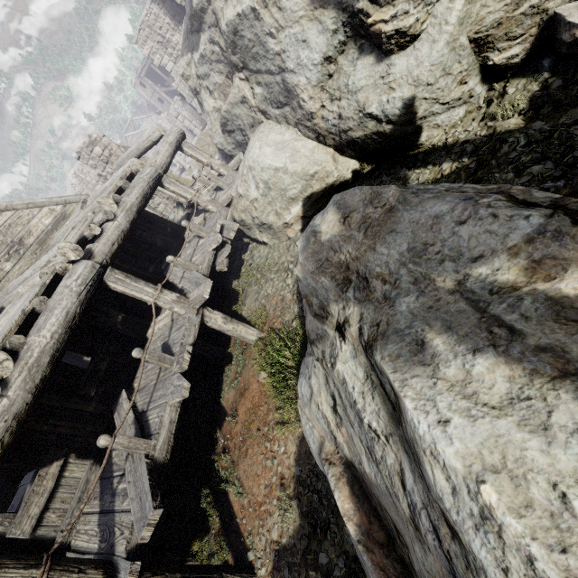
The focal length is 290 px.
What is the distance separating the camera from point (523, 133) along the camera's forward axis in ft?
14.9

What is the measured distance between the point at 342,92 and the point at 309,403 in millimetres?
6384

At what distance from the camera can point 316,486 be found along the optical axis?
189 inches

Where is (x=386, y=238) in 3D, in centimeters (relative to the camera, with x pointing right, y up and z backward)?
(77, 40, -229)

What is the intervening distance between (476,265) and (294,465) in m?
5.09

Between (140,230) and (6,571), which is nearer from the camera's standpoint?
(6,571)

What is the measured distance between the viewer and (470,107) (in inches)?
216

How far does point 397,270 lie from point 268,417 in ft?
17.5

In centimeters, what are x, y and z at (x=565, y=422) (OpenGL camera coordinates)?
(103, -49, -107)

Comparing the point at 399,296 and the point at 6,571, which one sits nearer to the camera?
the point at 399,296

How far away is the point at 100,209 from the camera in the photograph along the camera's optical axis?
22.1ft

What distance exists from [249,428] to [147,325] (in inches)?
151

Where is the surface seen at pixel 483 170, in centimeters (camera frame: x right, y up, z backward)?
(324, 197, -480)

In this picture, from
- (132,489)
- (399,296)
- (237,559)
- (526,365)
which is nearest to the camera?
(526,365)

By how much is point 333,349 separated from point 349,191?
1.64m

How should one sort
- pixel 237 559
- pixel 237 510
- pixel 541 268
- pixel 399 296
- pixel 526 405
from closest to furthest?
pixel 526 405 → pixel 541 268 → pixel 399 296 → pixel 237 559 → pixel 237 510

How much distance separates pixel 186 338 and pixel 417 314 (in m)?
5.40

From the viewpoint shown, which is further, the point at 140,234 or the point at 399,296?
the point at 140,234

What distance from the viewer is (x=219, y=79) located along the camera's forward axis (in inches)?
373

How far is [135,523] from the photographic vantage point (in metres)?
4.04

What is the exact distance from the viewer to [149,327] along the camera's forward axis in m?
7.74

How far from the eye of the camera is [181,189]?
8.95 metres

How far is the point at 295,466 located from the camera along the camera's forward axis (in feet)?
17.4
